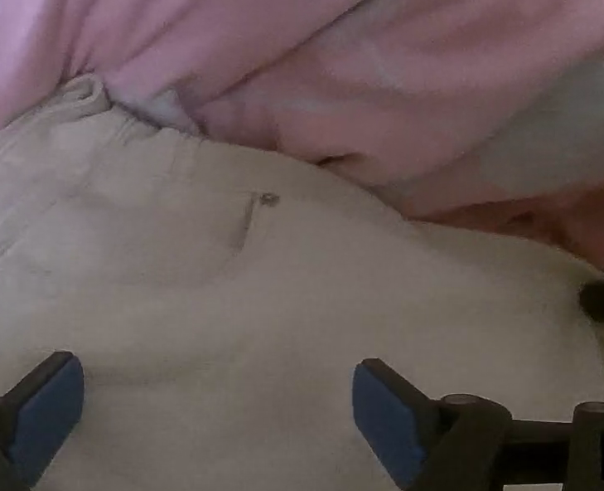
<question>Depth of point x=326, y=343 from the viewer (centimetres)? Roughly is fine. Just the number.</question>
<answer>20</answer>
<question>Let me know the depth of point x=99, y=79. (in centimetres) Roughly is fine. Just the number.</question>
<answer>22</answer>
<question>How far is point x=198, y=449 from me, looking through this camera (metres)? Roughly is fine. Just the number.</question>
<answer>0.15</answer>
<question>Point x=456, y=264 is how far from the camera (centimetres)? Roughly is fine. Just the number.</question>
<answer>25</answer>
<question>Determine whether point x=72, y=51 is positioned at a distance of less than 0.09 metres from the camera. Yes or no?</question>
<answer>no</answer>
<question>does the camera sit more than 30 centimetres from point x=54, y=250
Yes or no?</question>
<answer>no</answer>
